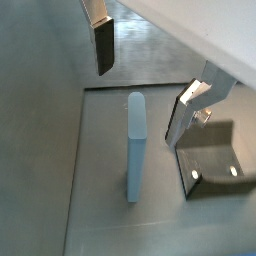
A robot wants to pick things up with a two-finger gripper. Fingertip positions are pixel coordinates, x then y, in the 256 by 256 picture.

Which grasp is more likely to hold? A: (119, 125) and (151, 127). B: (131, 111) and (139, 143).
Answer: A

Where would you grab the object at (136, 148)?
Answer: [[118, 136], [152, 133]]

